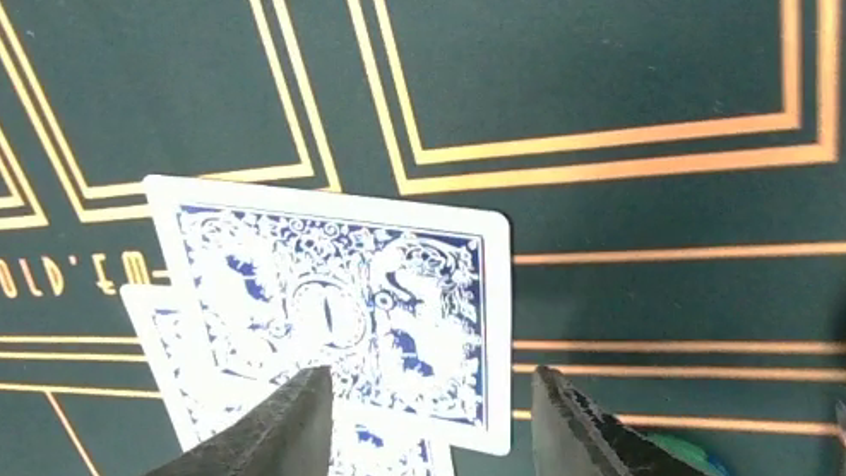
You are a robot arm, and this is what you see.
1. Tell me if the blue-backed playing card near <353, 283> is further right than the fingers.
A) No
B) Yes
A
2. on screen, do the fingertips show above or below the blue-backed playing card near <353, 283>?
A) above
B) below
B
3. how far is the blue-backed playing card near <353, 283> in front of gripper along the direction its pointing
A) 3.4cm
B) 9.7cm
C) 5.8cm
A
